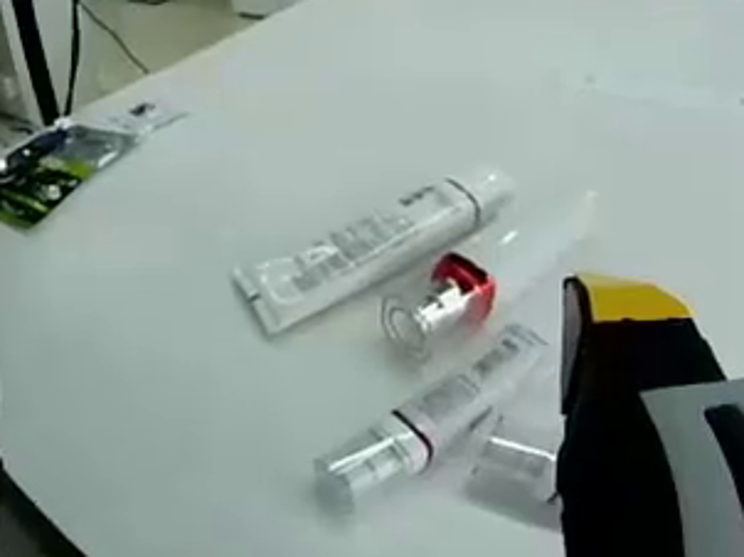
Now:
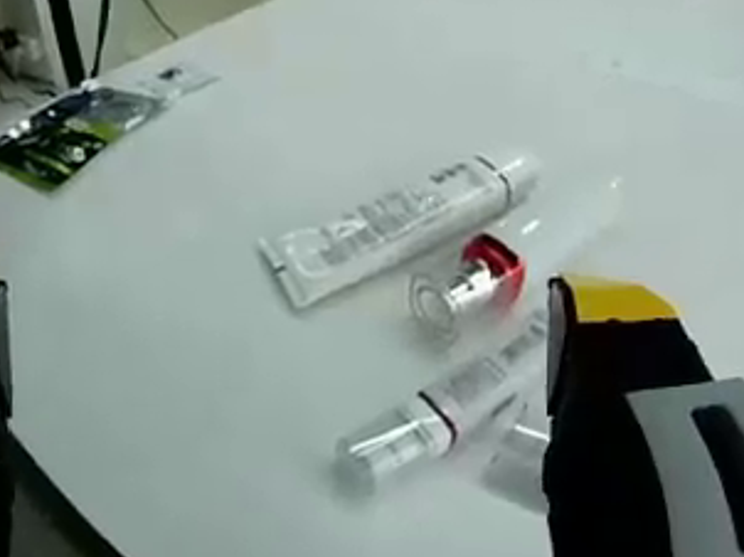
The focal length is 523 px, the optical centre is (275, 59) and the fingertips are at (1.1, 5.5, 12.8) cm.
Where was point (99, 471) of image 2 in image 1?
[85, 500]
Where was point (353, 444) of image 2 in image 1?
[331, 463]
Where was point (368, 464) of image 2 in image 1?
[347, 482]
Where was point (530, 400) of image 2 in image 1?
[507, 412]
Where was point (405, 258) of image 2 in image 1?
[376, 281]
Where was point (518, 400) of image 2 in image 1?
[494, 413]
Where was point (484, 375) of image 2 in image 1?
[457, 391]
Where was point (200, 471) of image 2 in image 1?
[182, 496]
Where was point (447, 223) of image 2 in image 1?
[415, 244]
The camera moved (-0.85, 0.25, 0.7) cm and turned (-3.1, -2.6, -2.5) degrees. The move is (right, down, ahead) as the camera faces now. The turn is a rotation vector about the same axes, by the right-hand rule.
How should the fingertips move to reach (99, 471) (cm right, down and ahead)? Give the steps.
Match in image 1: (85, 500)
Lens distortion: too large to triangulate
Depth ≈ 17.1 cm
Right of the camera ≈ -7.9 cm
Down from the camera ≈ 18.7 cm
Offset = (right, down, depth) - fingertips = (-7.9, 18.7, 17.1) - (1.1, 5.5, 12.8) = (-9.0, 13.2, 4.3) cm
Would closing now pinch that exact spot? no
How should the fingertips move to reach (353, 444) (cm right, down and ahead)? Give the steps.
Match in image 1: (331, 463)
Lens distortion: too large to triangulate
Depth ≈ 16.7 cm
Right of the camera ≈ 3.2 cm
Down from the camera ≈ 15.6 cm
Offset = (right, down, depth) - fingertips = (3.2, 15.6, 16.7) - (1.1, 5.5, 12.8) = (2.1, 10.1, 3.9) cm
Would closing now pinch that exact spot? no
